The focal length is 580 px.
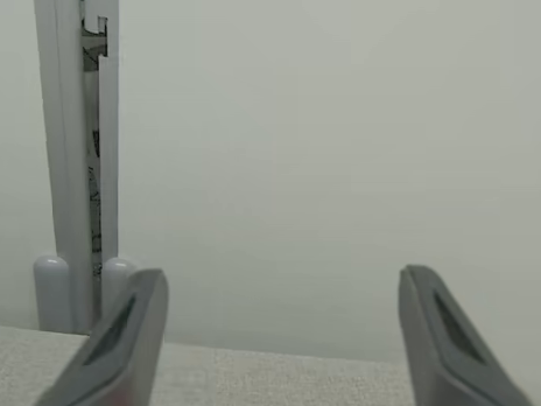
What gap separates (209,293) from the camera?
67.2cm

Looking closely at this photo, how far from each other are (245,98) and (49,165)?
20.7 cm

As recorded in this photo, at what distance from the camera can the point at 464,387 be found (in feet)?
0.255

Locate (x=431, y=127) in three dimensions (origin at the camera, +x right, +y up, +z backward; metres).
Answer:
(0.157, 0.073, -0.562)

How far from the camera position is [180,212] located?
61.4cm

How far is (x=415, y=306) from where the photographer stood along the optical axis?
0.314ft

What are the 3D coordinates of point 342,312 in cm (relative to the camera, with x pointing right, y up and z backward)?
(8.5, -12.9, -67.2)

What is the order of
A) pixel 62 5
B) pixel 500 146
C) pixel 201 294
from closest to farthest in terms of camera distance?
pixel 62 5
pixel 500 146
pixel 201 294

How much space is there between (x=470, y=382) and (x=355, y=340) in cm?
63.3

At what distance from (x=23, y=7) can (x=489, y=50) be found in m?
0.414

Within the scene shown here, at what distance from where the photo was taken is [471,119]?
21.85 inches

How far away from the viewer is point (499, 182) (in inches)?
23.00

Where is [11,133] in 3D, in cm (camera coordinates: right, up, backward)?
(-25.2, 6.7, -56.4)

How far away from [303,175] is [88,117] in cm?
22.0

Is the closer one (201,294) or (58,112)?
(58,112)

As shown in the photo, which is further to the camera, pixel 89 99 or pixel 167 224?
pixel 167 224

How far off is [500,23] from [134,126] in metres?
0.349

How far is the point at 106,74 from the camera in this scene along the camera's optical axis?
0.543m

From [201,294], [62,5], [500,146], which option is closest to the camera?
[62,5]

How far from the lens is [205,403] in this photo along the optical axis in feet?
1.113

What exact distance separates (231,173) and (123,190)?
0.373 feet

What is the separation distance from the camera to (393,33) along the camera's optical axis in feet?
1.706
